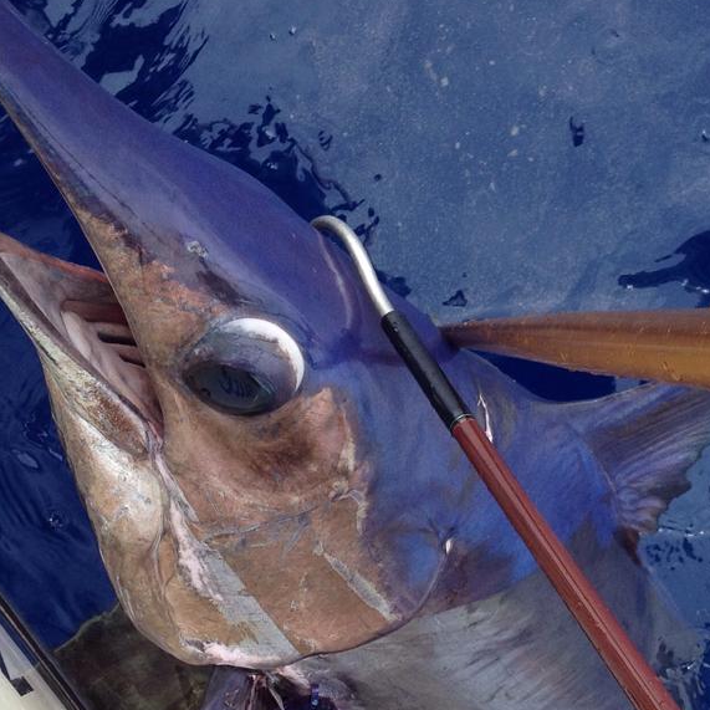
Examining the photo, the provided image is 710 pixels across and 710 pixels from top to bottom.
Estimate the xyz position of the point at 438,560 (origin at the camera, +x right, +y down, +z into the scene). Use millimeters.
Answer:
(168, 415, 2243)

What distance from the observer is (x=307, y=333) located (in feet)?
6.50

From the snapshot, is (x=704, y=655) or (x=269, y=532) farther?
(x=704, y=655)

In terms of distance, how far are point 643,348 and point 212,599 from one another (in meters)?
1.06

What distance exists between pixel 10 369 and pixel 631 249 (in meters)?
1.98

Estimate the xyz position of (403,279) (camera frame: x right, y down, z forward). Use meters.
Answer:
(0.15, -0.23, 3.49)

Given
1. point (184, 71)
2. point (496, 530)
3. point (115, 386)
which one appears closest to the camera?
point (115, 386)

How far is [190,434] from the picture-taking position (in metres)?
1.96

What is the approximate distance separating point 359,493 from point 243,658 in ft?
1.45

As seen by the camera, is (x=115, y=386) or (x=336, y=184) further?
(x=336, y=184)

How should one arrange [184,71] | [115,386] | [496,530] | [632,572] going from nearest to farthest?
1. [115,386]
2. [496,530]
3. [632,572]
4. [184,71]

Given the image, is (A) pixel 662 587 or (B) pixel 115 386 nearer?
(B) pixel 115 386

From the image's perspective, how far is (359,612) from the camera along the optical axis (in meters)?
2.18

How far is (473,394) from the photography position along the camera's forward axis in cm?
237

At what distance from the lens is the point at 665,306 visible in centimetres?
358

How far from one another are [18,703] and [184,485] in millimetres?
642

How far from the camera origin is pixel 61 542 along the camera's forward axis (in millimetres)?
3510

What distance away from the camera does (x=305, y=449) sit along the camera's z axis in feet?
6.56

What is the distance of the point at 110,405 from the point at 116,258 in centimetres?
27

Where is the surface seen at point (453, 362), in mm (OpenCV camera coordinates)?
(208, 16, 2359)

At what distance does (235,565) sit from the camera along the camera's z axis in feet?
6.85

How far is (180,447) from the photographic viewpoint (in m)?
1.98

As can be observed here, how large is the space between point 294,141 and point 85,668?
1730 millimetres
